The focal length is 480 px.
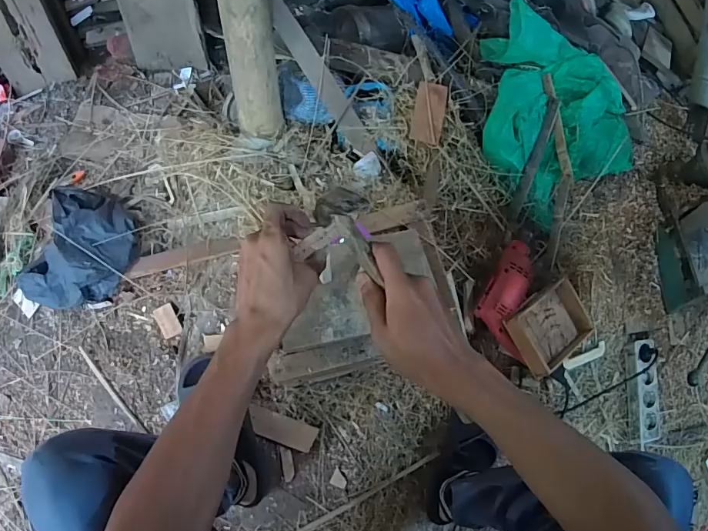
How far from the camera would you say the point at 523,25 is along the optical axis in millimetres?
737

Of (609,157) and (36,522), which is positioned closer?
(36,522)

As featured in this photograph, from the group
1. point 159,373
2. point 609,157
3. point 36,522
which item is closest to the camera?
point 36,522

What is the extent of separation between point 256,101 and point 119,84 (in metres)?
0.402

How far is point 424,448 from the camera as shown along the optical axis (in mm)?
752

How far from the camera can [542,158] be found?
816mm

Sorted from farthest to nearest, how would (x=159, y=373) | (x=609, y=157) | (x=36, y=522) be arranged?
(x=609, y=157) > (x=159, y=373) > (x=36, y=522)

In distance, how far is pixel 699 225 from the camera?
0.699 meters

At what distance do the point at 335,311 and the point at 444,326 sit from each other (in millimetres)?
232

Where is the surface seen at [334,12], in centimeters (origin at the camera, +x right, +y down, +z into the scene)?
(-3.3, -56.4, 95.5)

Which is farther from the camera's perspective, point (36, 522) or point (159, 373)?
point (159, 373)

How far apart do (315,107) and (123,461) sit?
70.0cm

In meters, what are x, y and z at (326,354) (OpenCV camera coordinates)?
(-0.036, 0.118, 0.621)

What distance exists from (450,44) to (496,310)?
54.3 centimetres

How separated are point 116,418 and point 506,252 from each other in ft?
2.413

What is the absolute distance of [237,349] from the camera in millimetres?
372

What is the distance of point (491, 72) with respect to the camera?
852 millimetres

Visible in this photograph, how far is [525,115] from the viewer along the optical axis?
0.788 m

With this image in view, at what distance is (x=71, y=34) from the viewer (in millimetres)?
860

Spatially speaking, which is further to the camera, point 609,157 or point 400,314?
point 609,157

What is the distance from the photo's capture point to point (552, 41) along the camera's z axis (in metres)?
0.794

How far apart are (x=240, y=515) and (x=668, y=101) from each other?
137.6cm

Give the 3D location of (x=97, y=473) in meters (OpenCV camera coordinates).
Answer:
(-0.190, 0.165, 0.301)
